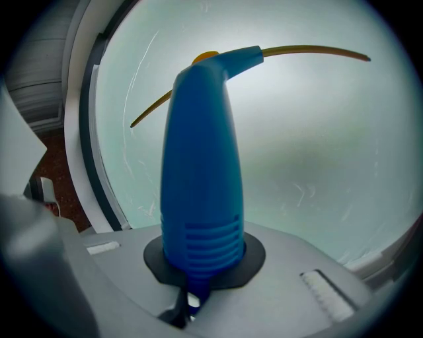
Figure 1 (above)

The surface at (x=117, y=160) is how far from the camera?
Estimated at 26.4 cm.

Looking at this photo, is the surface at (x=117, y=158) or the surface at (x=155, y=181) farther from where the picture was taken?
The surface at (x=117, y=158), I'd say.

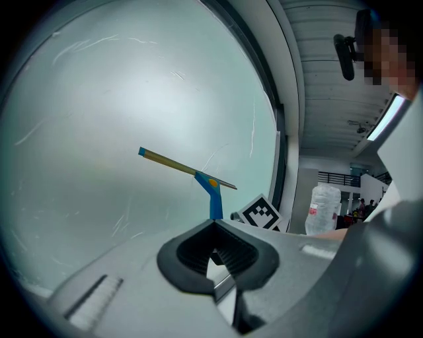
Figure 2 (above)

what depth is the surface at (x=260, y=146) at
Estimated at 61.7 cm.

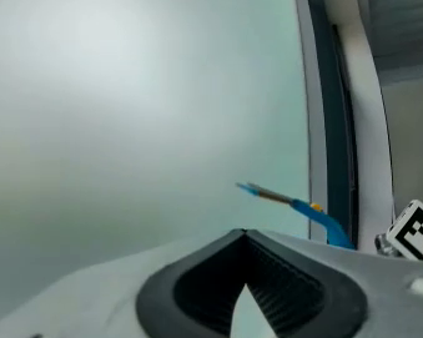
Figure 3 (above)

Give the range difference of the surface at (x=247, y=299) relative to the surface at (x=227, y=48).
5.5 cm more distance.

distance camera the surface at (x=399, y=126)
Estimated at 93.9 cm.

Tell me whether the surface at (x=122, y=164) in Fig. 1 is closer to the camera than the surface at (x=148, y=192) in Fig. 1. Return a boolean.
False

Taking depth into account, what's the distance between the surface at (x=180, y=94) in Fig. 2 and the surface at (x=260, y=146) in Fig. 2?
My estimate is 57.9 cm.

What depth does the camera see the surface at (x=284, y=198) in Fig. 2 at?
165.4 cm or so.

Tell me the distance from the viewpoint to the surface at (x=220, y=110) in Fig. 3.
Approximately 24.5 cm.

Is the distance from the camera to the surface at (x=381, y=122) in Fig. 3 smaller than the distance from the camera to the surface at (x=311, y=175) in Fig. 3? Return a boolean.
False

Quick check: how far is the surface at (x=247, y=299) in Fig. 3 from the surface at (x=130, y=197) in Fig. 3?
Estimated: 28.1 cm.

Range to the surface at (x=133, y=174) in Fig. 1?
22.1 cm or so.

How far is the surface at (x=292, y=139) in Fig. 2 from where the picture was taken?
I'd say 183.0 cm.

